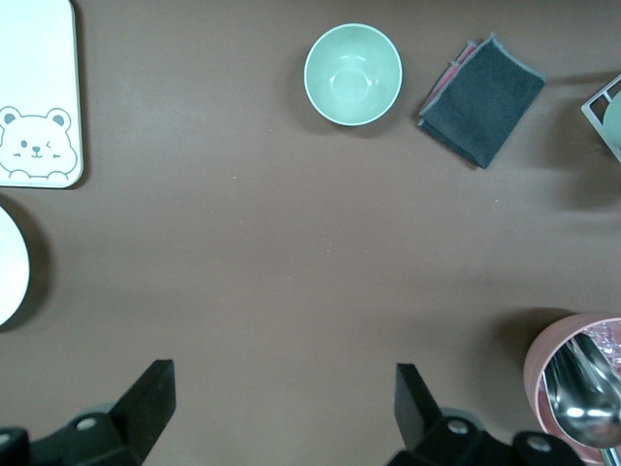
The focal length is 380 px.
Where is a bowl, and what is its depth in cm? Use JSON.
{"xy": [352, 68], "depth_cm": 49.2}
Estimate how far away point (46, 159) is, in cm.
53.4
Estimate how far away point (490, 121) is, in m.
0.495
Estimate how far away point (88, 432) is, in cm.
10.1
